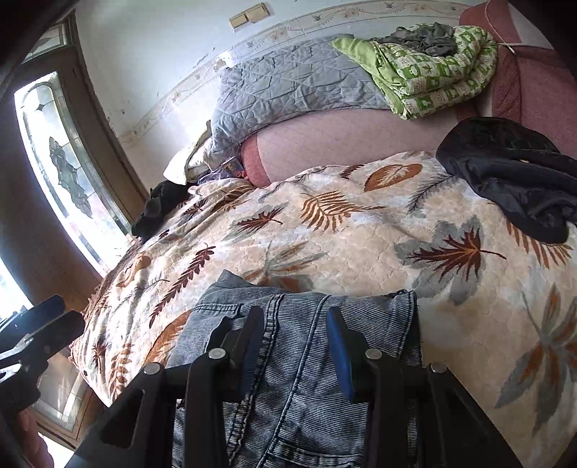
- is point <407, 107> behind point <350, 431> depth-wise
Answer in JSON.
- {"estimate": true}
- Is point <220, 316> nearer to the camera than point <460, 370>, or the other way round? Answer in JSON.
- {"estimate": "point <460, 370>"}
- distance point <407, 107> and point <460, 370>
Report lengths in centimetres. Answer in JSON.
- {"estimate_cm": 54.7}
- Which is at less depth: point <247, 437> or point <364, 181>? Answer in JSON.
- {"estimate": "point <247, 437>"}
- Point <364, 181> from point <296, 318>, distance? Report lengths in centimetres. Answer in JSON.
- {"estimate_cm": 38.0}
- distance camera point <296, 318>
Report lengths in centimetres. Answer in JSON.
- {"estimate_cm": 17.5}
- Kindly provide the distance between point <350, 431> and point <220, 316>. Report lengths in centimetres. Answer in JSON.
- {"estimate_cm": 16.5}
